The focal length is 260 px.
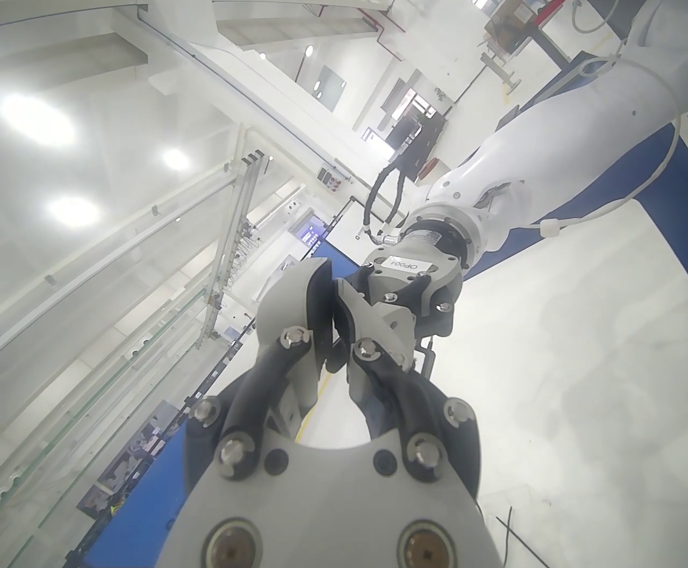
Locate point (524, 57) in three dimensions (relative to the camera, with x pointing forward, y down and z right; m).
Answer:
(3.998, -3.844, 3.245)

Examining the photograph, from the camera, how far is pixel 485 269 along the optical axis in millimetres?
747

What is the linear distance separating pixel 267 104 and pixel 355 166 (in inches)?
72.26

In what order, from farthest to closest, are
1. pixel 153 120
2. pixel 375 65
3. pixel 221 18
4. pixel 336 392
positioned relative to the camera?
pixel 375 65
pixel 221 18
pixel 153 120
pixel 336 392

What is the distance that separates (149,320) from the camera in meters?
5.229

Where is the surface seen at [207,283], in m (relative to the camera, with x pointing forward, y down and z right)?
(6.069, -0.010, -3.012)

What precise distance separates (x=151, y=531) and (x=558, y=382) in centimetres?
316.4

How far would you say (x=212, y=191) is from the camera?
502.2 centimetres

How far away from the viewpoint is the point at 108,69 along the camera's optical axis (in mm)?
3676

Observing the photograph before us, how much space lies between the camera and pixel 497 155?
236 mm

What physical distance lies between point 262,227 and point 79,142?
3264 mm

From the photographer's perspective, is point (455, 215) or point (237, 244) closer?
point (455, 215)

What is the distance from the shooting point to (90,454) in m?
4.049

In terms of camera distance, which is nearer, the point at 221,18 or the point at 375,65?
the point at 221,18

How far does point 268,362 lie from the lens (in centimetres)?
8.2

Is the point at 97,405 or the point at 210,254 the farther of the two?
the point at 210,254

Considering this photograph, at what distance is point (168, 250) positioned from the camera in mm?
5265

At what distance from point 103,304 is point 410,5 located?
8.861 m

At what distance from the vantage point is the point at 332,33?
5748mm

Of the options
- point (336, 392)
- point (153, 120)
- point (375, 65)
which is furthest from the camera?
point (375, 65)

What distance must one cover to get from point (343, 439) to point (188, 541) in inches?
91.07

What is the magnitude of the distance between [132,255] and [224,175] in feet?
7.539

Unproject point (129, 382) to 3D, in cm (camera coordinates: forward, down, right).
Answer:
(476.2, 190.9, -395.5)
